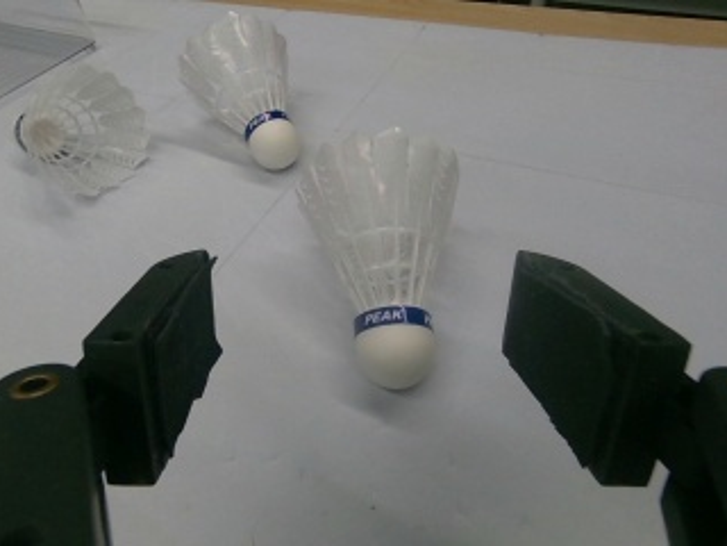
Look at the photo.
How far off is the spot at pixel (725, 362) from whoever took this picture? I'd say 17cm.
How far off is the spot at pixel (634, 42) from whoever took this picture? I'd say 33cm.
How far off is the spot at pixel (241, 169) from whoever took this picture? I'd say 26cm.
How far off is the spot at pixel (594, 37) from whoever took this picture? I'd say 34cm.
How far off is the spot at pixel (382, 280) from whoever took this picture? I'd say 16cm.
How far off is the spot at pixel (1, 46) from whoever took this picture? I'd say 38cm.
